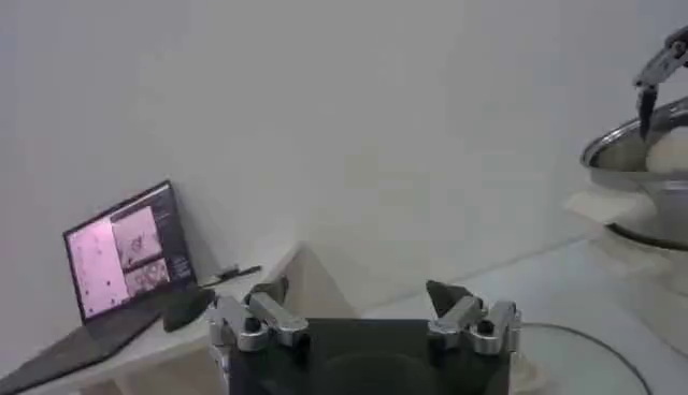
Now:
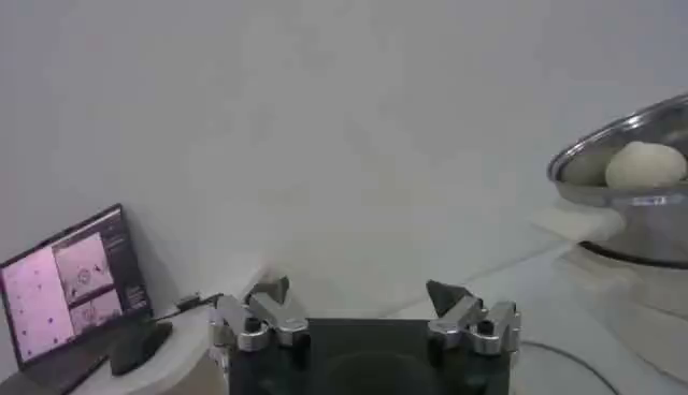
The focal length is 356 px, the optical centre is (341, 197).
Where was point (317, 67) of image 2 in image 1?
[355, 51]
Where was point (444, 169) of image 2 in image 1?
[478, 153]
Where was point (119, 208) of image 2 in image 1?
[168, 184]
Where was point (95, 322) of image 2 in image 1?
[146, 286]
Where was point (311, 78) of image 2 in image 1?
[348, 62]
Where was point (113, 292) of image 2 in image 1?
[161, 261]
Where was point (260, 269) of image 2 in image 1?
[292, 248]
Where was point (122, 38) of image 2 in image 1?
[172, 24]
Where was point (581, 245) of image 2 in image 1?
[611, 229]
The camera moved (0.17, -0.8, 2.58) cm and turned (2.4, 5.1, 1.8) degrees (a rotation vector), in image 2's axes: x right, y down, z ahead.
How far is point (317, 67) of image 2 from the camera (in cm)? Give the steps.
In image 1: (355, 51)
Lens distortion: small
With the camera's turn undone = (355, 51) rotated by (-2.4, -5.1, -1.8) degrees = (319, 68)
Shift in x = 319 - 317 = 2 px, too small to triangulate
Depth by eye ≈ 66.4 cm
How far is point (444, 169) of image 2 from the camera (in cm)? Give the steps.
In image 1: (478, 153)
Lens distortion: small
With the camera's turn undone = (478, 153) rotated by (-2.4, -5.1, -1.8) degrees = (441, 165)
Shift in y = 165 - 169 = -4 px, too small to triangulate
Depth by eye ≈ 67.3 cm
